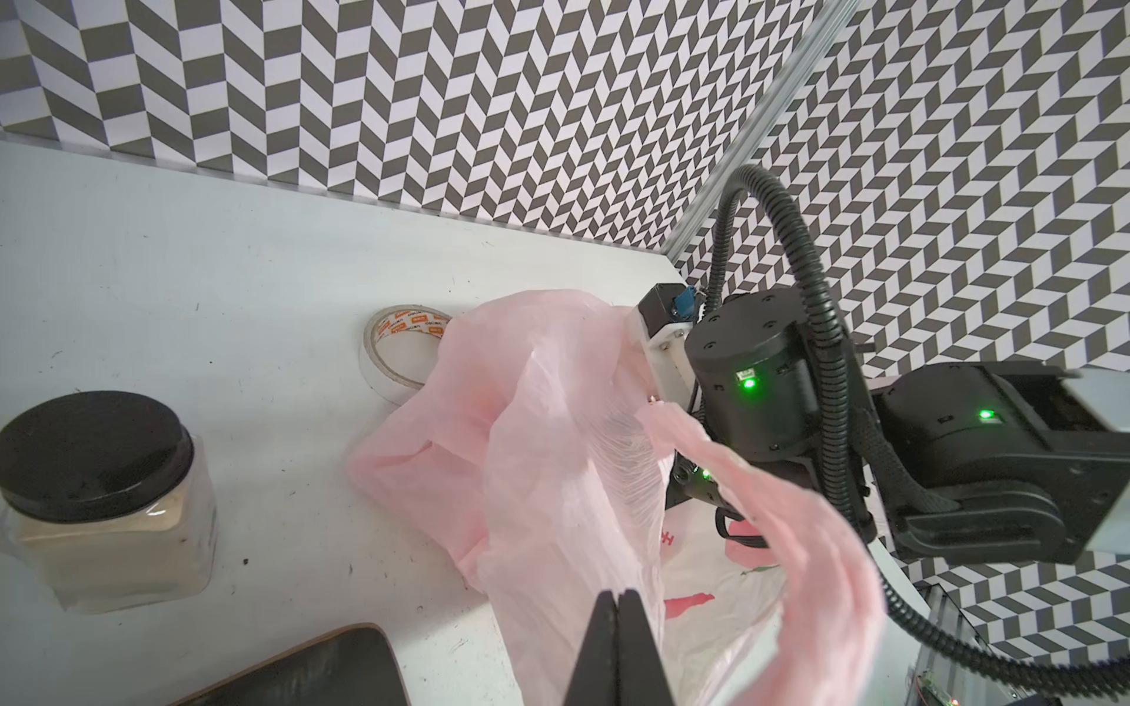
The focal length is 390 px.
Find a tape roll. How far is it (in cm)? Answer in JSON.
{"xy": [398, 371], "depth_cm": 31.0}
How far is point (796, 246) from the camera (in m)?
0.154
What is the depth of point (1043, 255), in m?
0.489
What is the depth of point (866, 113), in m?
0.585
